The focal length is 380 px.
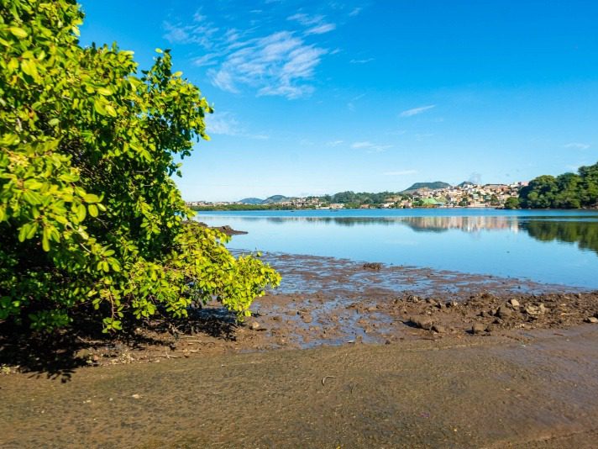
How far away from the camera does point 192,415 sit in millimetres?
7027

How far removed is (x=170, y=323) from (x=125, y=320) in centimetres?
140

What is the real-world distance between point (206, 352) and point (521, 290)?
1668 cm

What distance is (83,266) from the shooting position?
20.0 feet

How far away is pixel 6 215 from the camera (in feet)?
13.2

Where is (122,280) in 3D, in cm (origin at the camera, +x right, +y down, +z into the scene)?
(-377, 120, 830)

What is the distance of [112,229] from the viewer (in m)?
8.51

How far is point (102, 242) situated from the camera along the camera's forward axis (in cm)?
785

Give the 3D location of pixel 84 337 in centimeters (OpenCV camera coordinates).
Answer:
(-581, 306, 1054)

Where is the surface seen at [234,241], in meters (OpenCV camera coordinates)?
(-8.86, 2.39, 53.32)

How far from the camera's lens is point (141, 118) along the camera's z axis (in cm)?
761

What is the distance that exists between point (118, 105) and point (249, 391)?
6.10 metres

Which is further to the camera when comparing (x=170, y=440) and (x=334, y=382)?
(x=334, y=382)

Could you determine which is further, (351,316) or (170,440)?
(351,316)

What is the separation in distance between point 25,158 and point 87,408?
202 inches

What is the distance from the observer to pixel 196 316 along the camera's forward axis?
44.6ft

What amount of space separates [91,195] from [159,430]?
4.37 meters

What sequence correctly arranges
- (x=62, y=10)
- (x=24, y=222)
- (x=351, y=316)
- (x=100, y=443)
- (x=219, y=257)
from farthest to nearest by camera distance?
1. (x=351, y=316)
2. (x=219, y=257)
3. (x=62, y=10)
4. (x=100, y=443)
5. (x=24, y=222)

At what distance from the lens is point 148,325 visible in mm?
11752

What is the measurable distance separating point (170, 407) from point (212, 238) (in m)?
4.20

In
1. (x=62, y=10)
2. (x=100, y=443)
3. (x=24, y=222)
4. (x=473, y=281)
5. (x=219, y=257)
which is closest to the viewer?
(x=24, y=222)

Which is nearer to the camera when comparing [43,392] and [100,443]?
[100,443]

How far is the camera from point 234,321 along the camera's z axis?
42.8ft
